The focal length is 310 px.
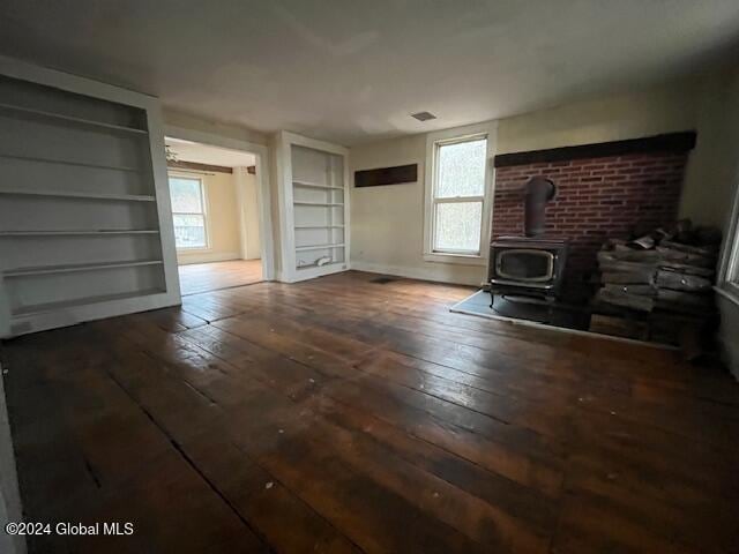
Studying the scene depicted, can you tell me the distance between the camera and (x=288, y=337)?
2.72 m

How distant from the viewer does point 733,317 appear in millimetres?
2191

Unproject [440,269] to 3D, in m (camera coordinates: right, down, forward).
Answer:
(1.15, -0.12, 5.10)

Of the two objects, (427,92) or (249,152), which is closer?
(427,92)

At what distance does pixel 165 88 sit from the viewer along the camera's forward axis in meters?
3.19

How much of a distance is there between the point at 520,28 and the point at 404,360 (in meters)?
2.49

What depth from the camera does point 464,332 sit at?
2.83 meters

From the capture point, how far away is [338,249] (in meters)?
6.27

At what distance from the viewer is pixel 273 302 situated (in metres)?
3.87

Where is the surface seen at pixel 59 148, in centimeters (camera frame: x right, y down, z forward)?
(-304, -126, 308)

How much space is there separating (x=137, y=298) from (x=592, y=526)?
4185mm

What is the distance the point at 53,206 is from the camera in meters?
3.10

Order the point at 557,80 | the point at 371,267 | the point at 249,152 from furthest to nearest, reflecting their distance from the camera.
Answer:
1. the point at 371,267
2. the point at 249,152
3. the point at 557,80

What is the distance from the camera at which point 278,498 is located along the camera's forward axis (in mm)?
1163

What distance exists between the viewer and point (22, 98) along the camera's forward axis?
9.39 ft

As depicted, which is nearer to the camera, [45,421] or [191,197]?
[45,421]

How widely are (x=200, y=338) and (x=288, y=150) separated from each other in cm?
329

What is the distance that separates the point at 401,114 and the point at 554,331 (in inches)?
122

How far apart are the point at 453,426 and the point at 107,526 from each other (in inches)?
54.8

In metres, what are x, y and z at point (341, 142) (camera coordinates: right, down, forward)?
(-0.49, -2.34, 5.47)

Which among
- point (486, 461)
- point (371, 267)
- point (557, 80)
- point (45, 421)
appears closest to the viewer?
point (486, 461)

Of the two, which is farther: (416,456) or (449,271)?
(449,271)

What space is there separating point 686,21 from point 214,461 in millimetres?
3879
